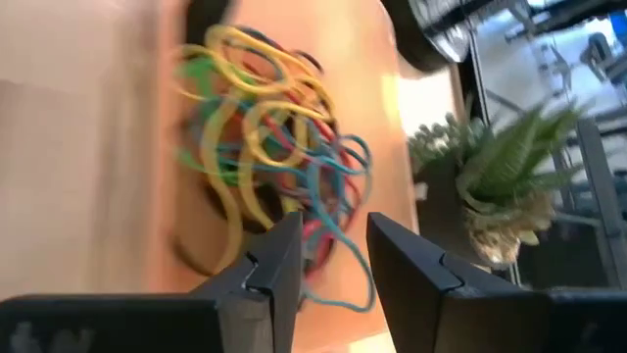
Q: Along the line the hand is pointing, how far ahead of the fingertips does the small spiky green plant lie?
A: 3.7 inches
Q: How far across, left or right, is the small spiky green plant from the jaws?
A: right 4.5 inches
